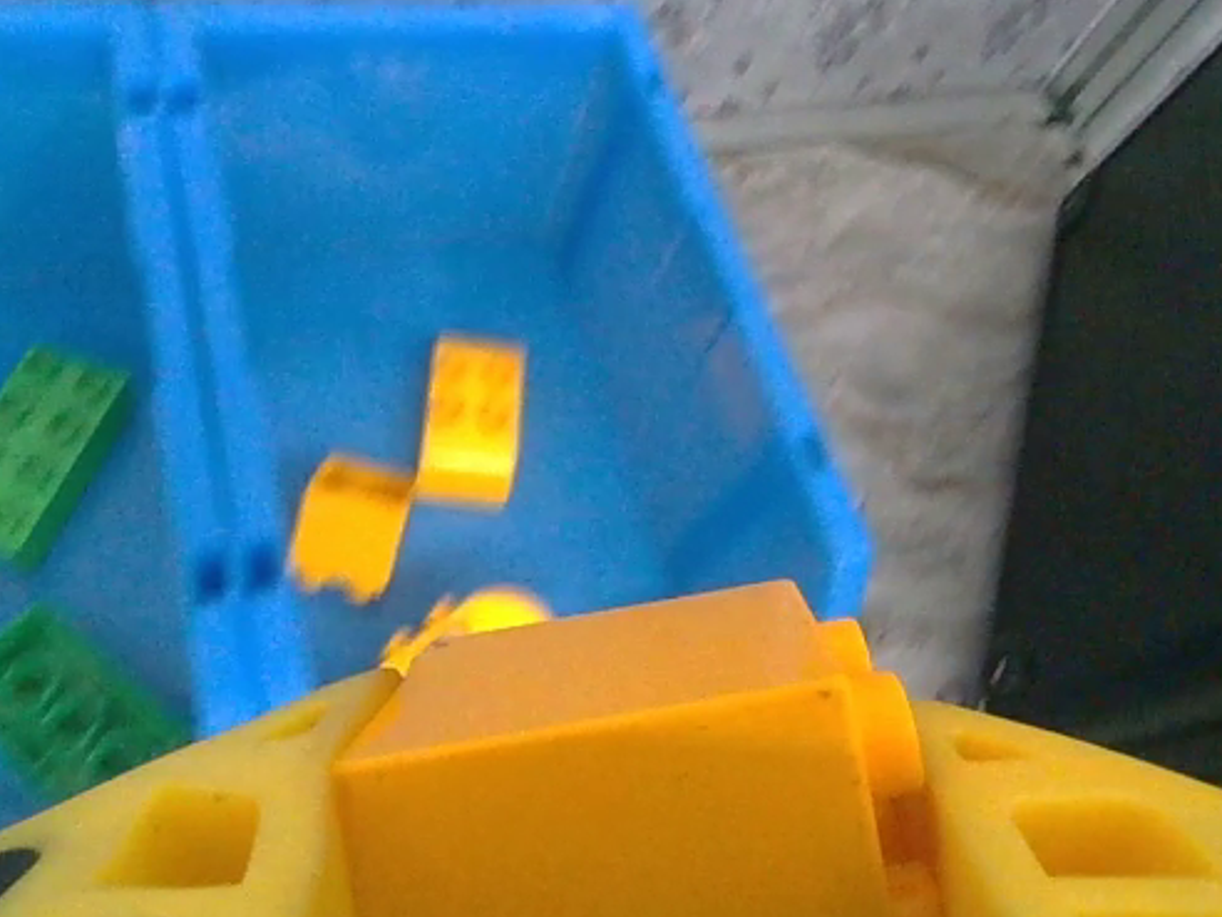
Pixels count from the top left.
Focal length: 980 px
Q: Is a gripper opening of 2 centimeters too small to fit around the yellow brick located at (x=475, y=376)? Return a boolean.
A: true
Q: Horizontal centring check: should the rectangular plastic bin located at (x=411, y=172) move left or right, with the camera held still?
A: right
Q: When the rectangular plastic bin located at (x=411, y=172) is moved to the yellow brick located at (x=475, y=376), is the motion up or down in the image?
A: down
